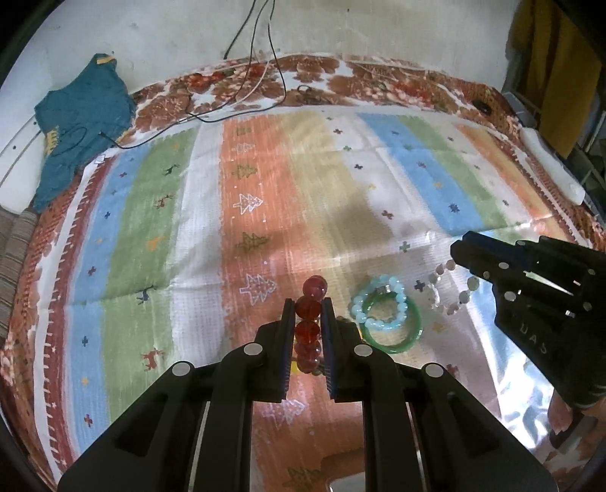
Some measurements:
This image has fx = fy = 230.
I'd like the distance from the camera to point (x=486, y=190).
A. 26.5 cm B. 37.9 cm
B.

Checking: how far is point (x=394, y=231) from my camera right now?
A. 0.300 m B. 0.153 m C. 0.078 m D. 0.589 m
A.

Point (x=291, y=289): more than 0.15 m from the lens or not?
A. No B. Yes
B.

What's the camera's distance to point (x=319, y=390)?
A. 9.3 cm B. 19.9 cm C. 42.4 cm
B.

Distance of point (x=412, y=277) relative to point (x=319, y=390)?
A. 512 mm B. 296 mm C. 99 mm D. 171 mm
D.

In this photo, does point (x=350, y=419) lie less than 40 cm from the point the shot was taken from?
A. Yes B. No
A.

